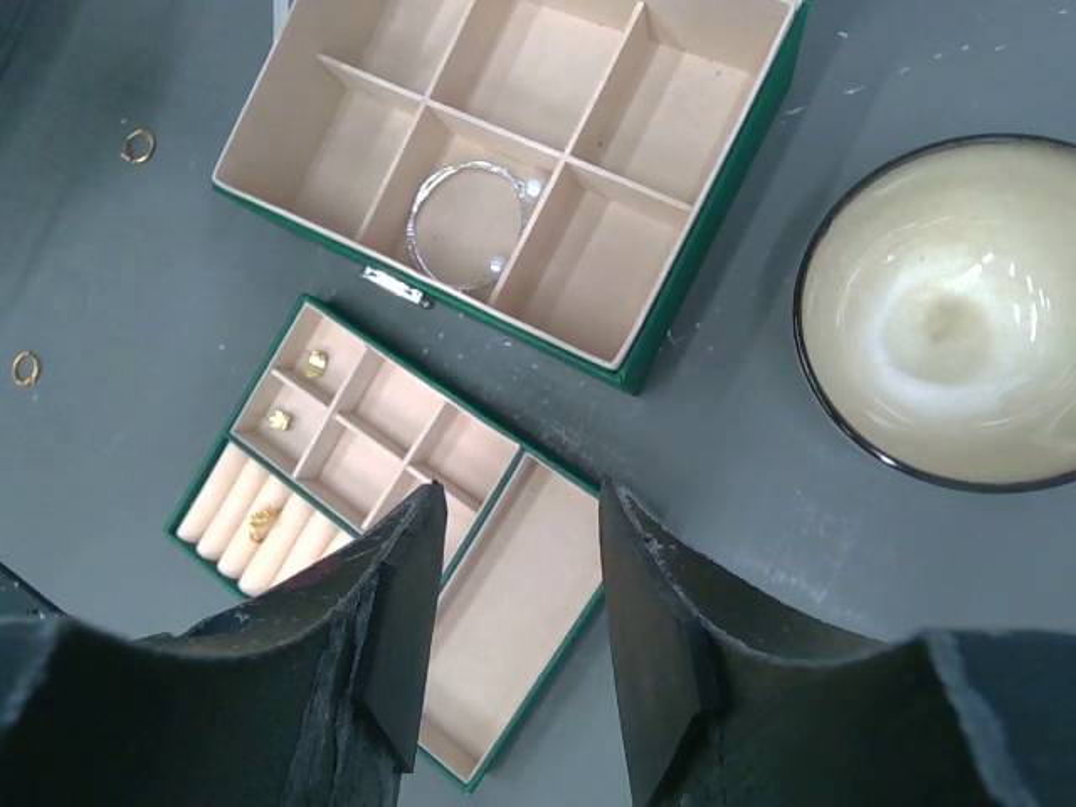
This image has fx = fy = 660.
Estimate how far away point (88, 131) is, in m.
0.422
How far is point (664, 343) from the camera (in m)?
0.323
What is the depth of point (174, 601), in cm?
38.1
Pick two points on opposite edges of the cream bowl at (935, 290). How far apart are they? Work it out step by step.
Real size ≈ 12.3 cm
Opposite edges: (934, 145), (934, 481)
Size in the image = 481 - 145 = 336 px
